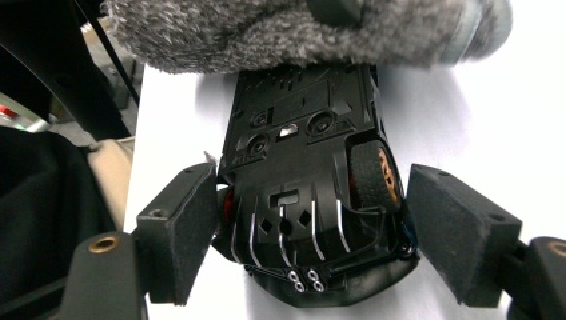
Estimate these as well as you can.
> Estimate the camera's range to the orange-hubbed wheel located at <374, 175>.
1: 15.2 cm
2: 7.3 cm
3: 3.5 cm
2
> What is the depth value of the sock located at <280, 31>?
1: 45.1 cm
2: 23.2 cm
3: 6.1 cm
4: 11.9 cm
4
> How much farther from the viewer is point <152, 138> than the toy car located at <314, 194>?
1: 24.1 cm
2: 14.7 cm
3: 5.5 cm
4: 9.0 cm
4
> Distance of point <244, 122> from camera < 6 cm?
1: No
2: Yes
1
> Is point <243, 190> or point <415, 96> the nearer one?
1: point <415, 96>
2: point <243, 190>
2
> farther from camera: point <458, 270> or point <88, 59>?
1: point <458, 270>
2: point <88, 59>
2
